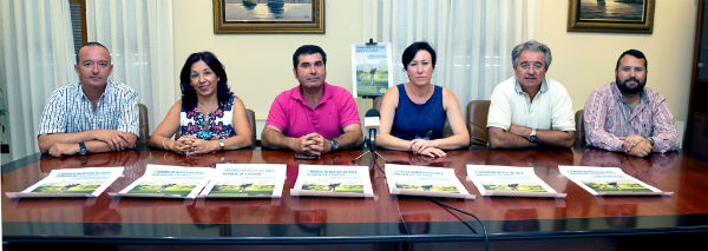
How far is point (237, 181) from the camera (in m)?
1.431
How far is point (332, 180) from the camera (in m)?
1.435
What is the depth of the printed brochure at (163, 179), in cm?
140.9
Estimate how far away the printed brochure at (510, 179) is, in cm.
146.0
